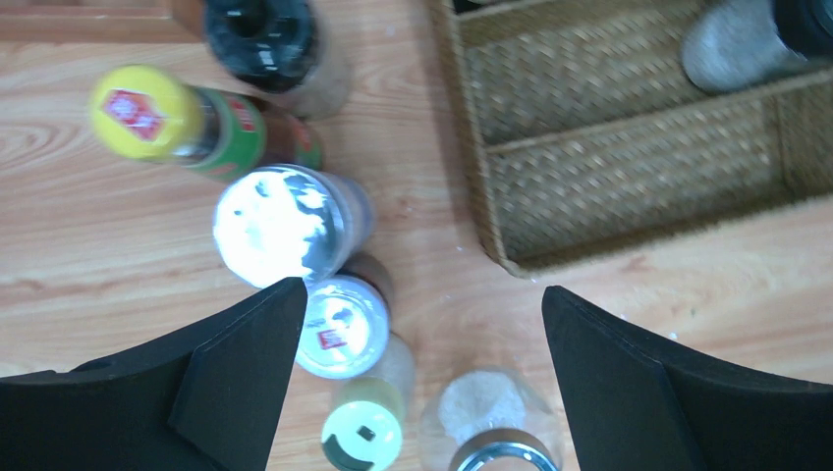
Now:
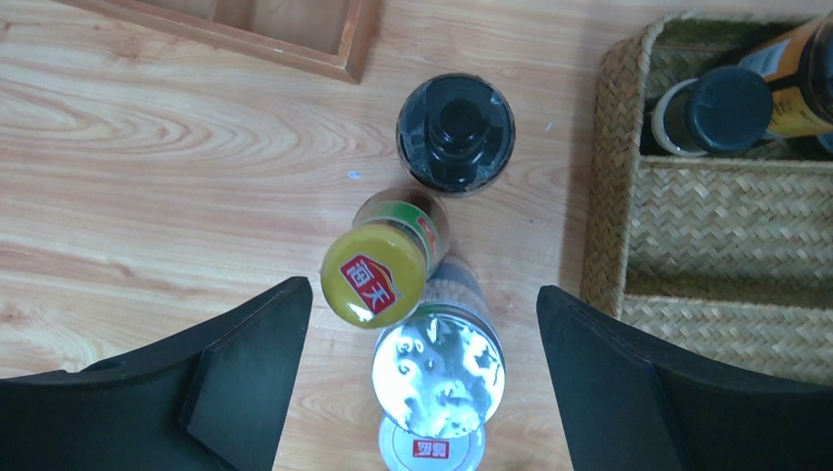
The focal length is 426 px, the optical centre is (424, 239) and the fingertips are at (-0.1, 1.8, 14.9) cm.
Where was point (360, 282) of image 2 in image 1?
[126, 114]
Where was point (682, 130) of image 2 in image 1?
out of view
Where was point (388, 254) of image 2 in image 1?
[146, 82]
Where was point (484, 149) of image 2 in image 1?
[282, 29]
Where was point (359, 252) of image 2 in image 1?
[116, 88]
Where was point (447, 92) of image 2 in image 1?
out of view
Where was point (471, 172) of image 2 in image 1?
[275, 50]
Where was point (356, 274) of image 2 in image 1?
[119, 108]
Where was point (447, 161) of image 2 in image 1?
[247, 45]
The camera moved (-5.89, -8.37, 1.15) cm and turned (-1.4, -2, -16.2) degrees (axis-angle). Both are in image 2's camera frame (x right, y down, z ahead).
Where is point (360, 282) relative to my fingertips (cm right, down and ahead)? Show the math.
Same point in image 1: (126, 114)
Lens distortion: small
With the camera's turn undone = (126, 114) rotated by (1.4, 2, 16.2) degrees = (192, 30)
Parallax in y = 30 - 282 = -252 px
Pixels from centre = 30 - 239 = -209 px
Depth = (focal length · move down - pixels from centre · move ahead) / parallax = (426 · (-8.37) - (-209) · 1.15) / (-252) = (-3565.62 - (-240.35)) / (-252) = -3325.27 / (-252) = 13.2 cm
Right of the camera = (x - centre x) · depth / focal length = (360 - 424) · 13.2 / 426 = -2.0 cm
Down from the camera = (y - centre y) · depth / focal length = (282 - 239) · 13.2 / 426 = 1.3 cm
From the fingertips = (right, down, depth) - fingertips = (-2.0, 1.3, 13.2) - (-0.1, 1.8, 14.9) = (-1.9, -0.5, -1.7) cm
Would the fingertips close on that exact spot? maybe
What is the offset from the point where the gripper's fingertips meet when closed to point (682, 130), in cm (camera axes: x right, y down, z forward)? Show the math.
Same point in image 1: out of view, so can't triangulate
Estimated depth ≈ 21.1 cm
Right of the camera ≈ 13.0 cm
Down from the camera ≈ -5.5 cm
From the fingertips = (right, down, depth) - fingertips = (13.0, -5.5, 21.1) - (-0.1, 1.8, 14.9) = (13.1, -7.3, 6.2) cm
Would the fingertips close on that exact spot? no
